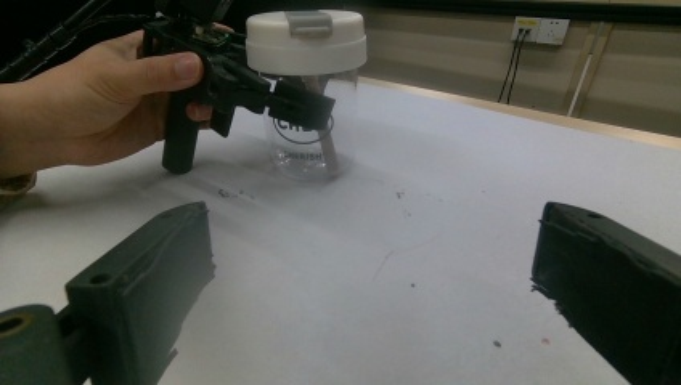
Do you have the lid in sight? Yes.
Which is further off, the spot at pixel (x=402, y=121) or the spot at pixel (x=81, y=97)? The spot at pixel (x=402, y=121).
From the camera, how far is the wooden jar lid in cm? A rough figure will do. Wooden jar lid not visible.
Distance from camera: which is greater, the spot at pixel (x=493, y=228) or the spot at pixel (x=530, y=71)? The spot at pixel (x=530, y=71).
